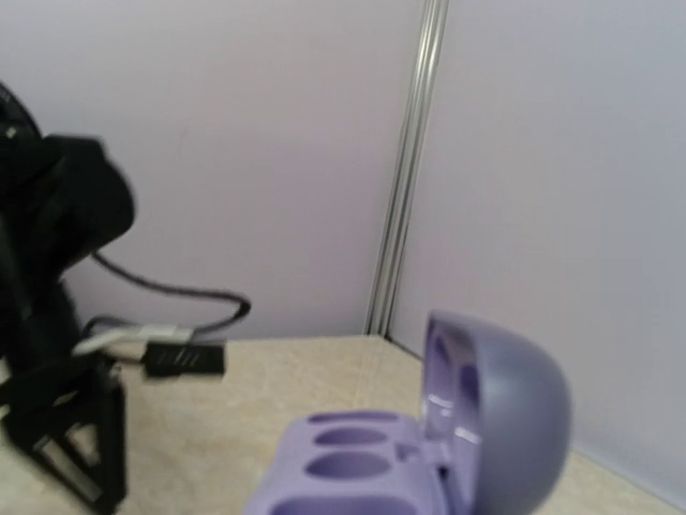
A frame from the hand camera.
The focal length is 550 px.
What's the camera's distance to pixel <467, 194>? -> 88.5 cm.
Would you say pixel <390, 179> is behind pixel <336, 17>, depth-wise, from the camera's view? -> Yes.
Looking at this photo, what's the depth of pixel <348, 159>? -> 93.9 cm.
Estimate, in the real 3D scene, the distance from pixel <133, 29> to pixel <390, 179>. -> 51.6 cm.
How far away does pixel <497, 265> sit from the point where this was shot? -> 82.7 cm.
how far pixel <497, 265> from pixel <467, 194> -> 13.3 cm.
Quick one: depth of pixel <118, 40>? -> 68.7 cm.
